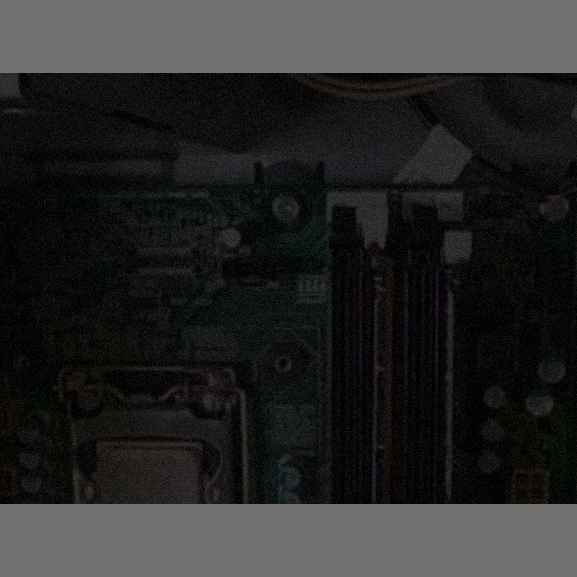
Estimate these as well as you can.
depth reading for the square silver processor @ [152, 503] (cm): 22.4
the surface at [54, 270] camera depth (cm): 22.2
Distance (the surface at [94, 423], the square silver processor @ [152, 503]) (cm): 2.8
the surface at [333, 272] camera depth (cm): 21.1
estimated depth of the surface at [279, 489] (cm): 22.6
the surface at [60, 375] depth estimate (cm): 22.2
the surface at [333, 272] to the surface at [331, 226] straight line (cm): 1.5
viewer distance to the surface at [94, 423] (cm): 22.3
